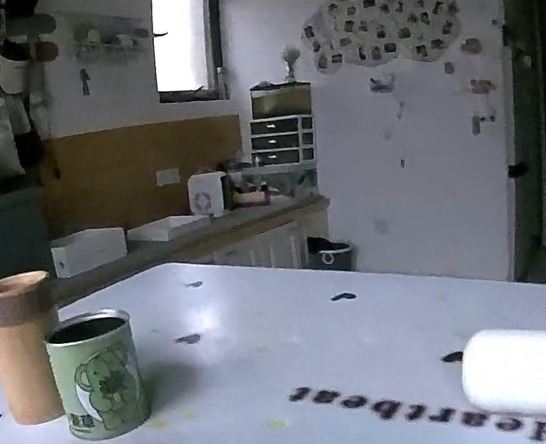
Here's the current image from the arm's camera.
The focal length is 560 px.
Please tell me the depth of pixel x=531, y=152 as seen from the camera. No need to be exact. 303 cm
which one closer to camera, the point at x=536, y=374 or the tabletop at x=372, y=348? the point at x=536, y=374
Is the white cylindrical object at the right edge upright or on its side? On its side
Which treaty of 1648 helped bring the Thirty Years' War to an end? The Peace of Westphalia helped end the Thirty Years' War.
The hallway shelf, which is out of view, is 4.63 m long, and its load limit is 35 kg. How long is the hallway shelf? 4.63 m
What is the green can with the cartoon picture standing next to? A brown cylindrical container
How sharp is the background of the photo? The background looks soft and grainy, with little fine detail.
